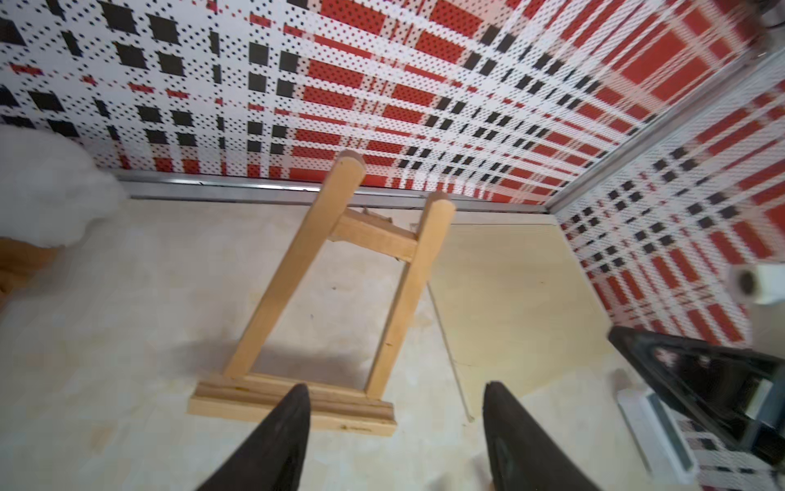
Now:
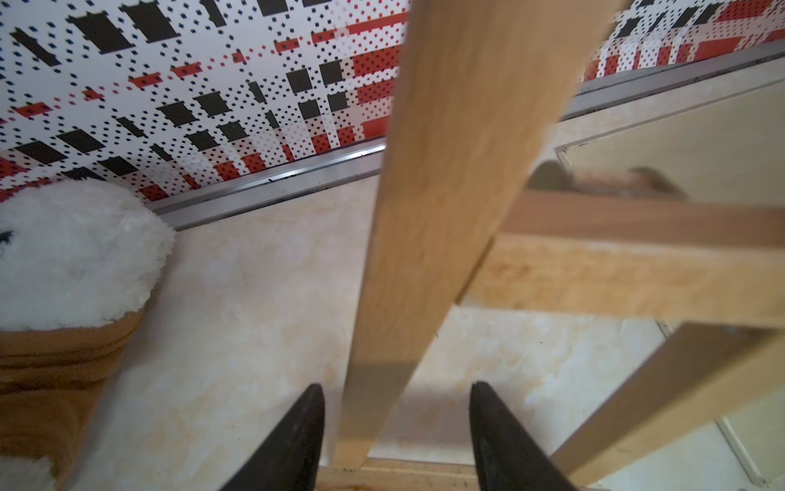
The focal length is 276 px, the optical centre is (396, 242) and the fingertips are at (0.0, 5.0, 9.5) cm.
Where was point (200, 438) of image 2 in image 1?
[89, 365]
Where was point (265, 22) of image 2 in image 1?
[247, 92]
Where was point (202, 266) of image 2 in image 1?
[123, 231]
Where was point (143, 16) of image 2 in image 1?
[168, 60]
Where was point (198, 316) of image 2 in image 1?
[108, 267]
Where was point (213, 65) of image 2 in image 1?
[198, 98]
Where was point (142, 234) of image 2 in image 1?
[107, 190]
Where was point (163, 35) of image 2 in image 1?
[174, 72]
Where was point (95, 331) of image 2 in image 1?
[34, 249]
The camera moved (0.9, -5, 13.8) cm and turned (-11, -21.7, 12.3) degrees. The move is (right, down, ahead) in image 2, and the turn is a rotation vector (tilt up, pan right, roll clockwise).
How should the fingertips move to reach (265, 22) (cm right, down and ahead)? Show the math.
Match in image 1: (247, 92)
Lens distortion: small
With the camera's turn undone = (247, 92) rotated by (11, 21.7, -12.3) degrees = (323, 69)
Disparity in x = 323 - 265 = 58 px
Pixels from centre = 323 - 396 = -73 px
Depth = (focal length * move right - pixels from centre * move ahead) / disparity = (276 * 0.9 - (-73) * 13.8) / 58 = (248.4 - (-1007.4)) / 58 = 1255.8 / 58 = 21.7 cm
Right of the camera: about -10.4 cm
Down from the camera: about -16.2 cm
From the fingertips = (right, down, depth) - fingertips = (-10.4, -16.2, 21.7) - (0.0, 5.0, 9.5) = (-10.4, -21.2, 12.2) cm
If I closed now, would that point be between the fingertips? no
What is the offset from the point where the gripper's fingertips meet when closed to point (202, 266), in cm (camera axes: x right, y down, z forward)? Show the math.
Match in image 1: (123, 231)
Lens distortion: small
With the camera's turn undone = (123, 231) rotated by (11, 21.7, -12.3) degrees = (275, 222)
Disparity in x = 275 - 202 = 73 px
Pixels from centre = 275 - 396 = -121 px
Depth = (focal length * move right - pixels from centre * move ahead) / disparity = (276 * 0.9 - (-121) * 13.8) / 73 = (248.4 - (-1669.8)) / 73 = 1918.2 / 73 = 26.3 cm
Right of the camera = (x - centre x) * depth / focal length = (202 - 396) * 26.3 / 276 = -18.5 cm
Down from the camera = (y - centre y) * depth / focal length = (266 - 242) * 26.3 / 276 = 2.3 cm
From the fingertips = (right, down, depth) - fingertips = (-18.5, 2.3, 26.3) - (0.0, 5.0, 9.5) = (-18.5, -2.7, 16.8) cm
If I closed now, would that point be between the fingertips? no
